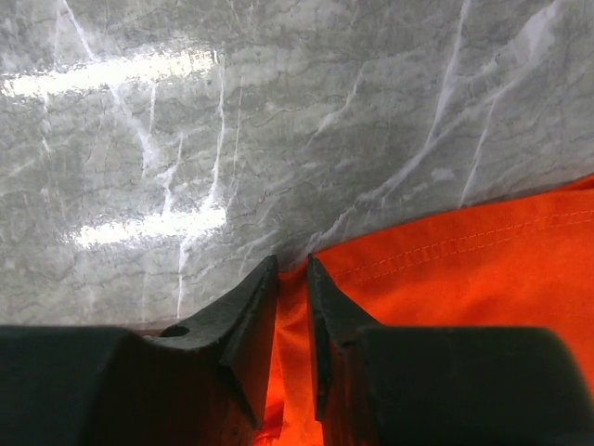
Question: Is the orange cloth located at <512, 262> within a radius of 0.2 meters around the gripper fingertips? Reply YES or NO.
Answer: YES

